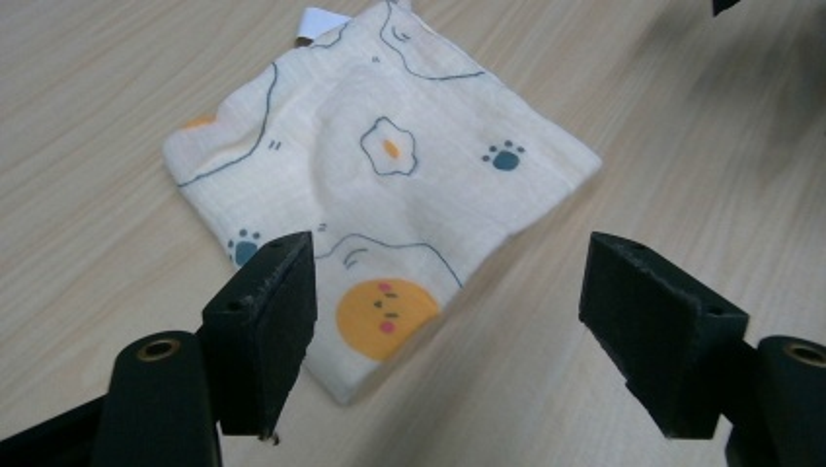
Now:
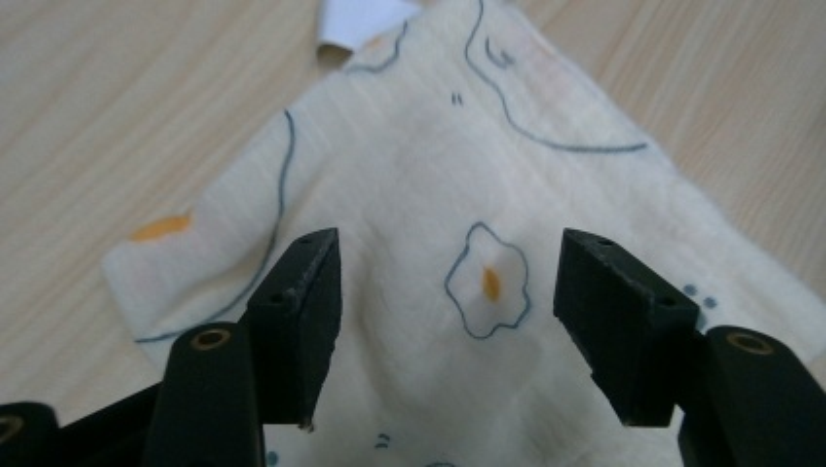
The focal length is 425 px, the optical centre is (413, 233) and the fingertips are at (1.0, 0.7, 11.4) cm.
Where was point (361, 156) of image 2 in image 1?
[316, 86]
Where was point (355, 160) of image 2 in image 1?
[312, 87]
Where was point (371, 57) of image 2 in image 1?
[325, 40]
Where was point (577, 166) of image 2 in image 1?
[444, 87]
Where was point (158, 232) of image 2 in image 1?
[197, 123]
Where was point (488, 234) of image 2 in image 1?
[390, 124]
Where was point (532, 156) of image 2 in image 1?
[420, 85]
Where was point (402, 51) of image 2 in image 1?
[343, 36]
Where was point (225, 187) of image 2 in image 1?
[236, 97]
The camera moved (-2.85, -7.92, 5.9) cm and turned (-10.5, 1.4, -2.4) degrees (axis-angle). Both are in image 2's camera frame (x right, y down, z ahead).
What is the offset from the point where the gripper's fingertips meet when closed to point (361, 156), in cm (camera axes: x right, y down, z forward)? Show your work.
Match in image 1: (316, 86)
Lens distortion: small
Corrected for the turn = (316, 86) rotated by (10.5, -1.4, 2.4) degrees = (305, -14)
Parallax in y = -14 − 156 = -170 px
Pixels from centre = -14 − 233 = -247 px
Depth = (focal length × move down − pixels from centre × move ahead) ÷ parallax = (425 × (-7.92) − (-247) × 5.9) ÷ (-170) = (-3366 − (-1457.3)) ÷ (-170) = -1908.7 ÷ (-170) = 11.2 cm
Right of the camera = (x − centre x) × depth ÷ focal length = (361 − 413) × 11.2 ÷ 425 = -1.4 cm
Down from the camera = (y − centre y) × depth ÷ focal length = (156 − 233) × 11.2 ÷ 425 = -2.0 cm
Offset = (right, down, depth) − fingertips = (-1.4, -2.0, 11.2) − (1.0, 0.7, 11.4) = (-2.4, -2.7, -0.2) cm
Between the fingers? no
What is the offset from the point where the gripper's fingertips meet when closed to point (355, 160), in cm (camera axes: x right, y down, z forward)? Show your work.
Match in image 1: (312, 87)
Lens distortion: small
Corrected for the turn = (312, 87) rotated by (10.5, -1.4, 2.4) degrees = (300, -13)
Parallax in y = -13 − 160 = -173 px
Pixels from centre = -13 − 233 = -246 px
Depth = (focal length × move down − pixels from centre × move ahead) ÷ parallax = (425 × (-7.92) − (-246) × 5.9) ÷ (-173) = (-3366 − (-1451.4)) ÷ (-173) = -1914.6 ÷ (-173) = 11.1 cm
Right of the camera = (x − centre x) × depth ÷ focal length = (355 − 413) × 11.1 ÷ 425 = -1.5 cm
Down from the camera = (y − centre y) × depth ÷ focal length = (160 − 233) × 11.1 ÷ 425 = -1.9 cm
Offset = (right, down, depth) − fingertips = (-1.5, -1.9, 11.1) − (1.0, 0.7, 11.4) = (-2.5, -2.6, -0.3) cm
Between the fingers? no
